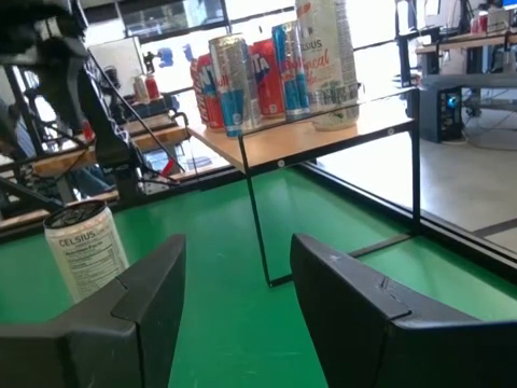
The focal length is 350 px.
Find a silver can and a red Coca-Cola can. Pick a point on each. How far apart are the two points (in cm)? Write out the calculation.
Silver can: at (231, 55), depth ≈ 49.8 cm
Red Coca-Cola can: at (271, 101), depth ≈ 57.0 cm
Difference in the image plane ≈ 8.4 cm
Depth difference = 57.0 - 49.8 = 7.2 cm
Straight-line distance = sqrt(difference in the image plane^2 + depth difference^2) = sqrt(8.4^2 + 7.2^2) = 11.1 cm
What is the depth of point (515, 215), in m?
1.90
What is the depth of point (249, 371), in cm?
31.3
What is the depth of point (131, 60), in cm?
276.9
